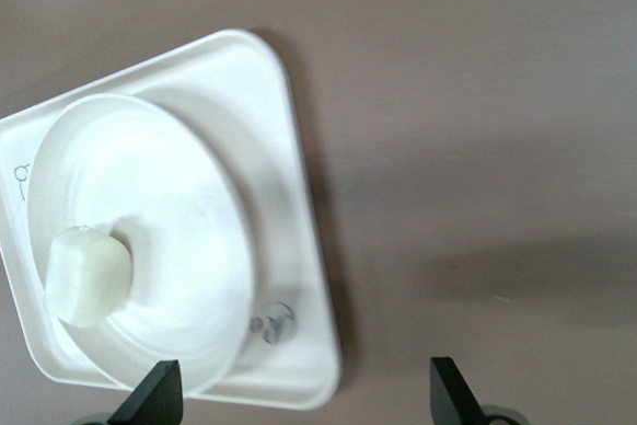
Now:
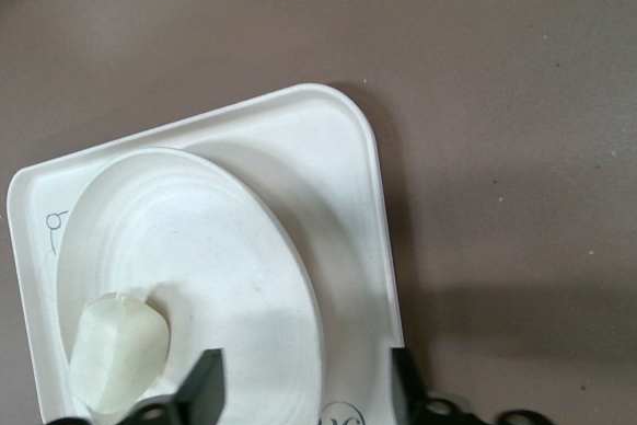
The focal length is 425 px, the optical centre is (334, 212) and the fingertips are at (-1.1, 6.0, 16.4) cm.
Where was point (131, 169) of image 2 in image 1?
[85, 116]
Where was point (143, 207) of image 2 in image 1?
[100, 151]
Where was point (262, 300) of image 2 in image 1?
[205, 222]
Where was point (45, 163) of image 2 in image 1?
[7, 118]
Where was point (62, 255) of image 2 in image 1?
[30, 200]
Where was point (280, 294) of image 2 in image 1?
[220, 215]
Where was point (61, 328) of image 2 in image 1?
[36, 264]
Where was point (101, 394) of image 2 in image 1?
[73, 310]
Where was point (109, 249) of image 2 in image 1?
[73, 191]
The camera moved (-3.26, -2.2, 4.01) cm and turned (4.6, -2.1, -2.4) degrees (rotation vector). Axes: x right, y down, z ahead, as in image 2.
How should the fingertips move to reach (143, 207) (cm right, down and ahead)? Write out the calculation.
Same point in image 1: (100, 151)
Lens distortion: small
Without the rotation = (100, 151) rotated by (-4.6, 2.1, 2.4) degrees = (124, 177)
Parallax in y = 177 − 207 = -30 px
Pixels from centre = 177 − 212 = -35 px
Depth = (focal length × move down − pixels from centre × move ahead) / parallax = (425 × (-2.2) − (-35) × 4.01) / (-30) = (-935 − (-140.35)) / (-30) = -794.65 / (-30) = 26.5 cm
Right of the camera = (x − centre x) × depth / focal length = (143 − 334) × 26.5 / 425 = -11.9 cm
Down from the camera = (y − centre y) × depth / focal length = (207 − 212) × 26.5 / 425 = -0.3 cm
From the fingertips = (right, down, depth) − fingertips = (-11.9, -0.3, 26.5) − (-1.1, 6.0, 16.4) = (-10.8, -6.3, 10.1) cm
Is that point where the fingertips would close? no
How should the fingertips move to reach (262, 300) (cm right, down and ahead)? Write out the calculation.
Same point in image 1: (205, 222)
Lens distortion: small
Without the rotation = (205, 222) rotated by (-4.6, 2.1, 2.4) degrees = (220, 251)
Parallax in y = 251 − 300 = -49 px
Pixels from centre = 251 − 212 = 39 px
Depth = (focal length × move down − pixels from centre × move ahead) / parallax = (425 × (-2.2) − 39 × 4.01) / (-49) = (-935 − 156.39) / (-49) = -1091.39 / (-49) = 22.3 cm
Right of the camera = (x − centre x) × depth / focal length = (262 − 334) × 22.3 / 425 = -3.8 cm
Down from the camera = (y − centre y) × depth / focal length = (300 − 212) × 22.3 / 425 = 4.6 cm
From the fingertips = (right, down, depth) − fingertips = (-3.8, 4.6, 22.3) − (-1.1, 6.0, 16.4) = (-2.7, -1.4, 5.9) cm
Is that point where the fingertips would close? no
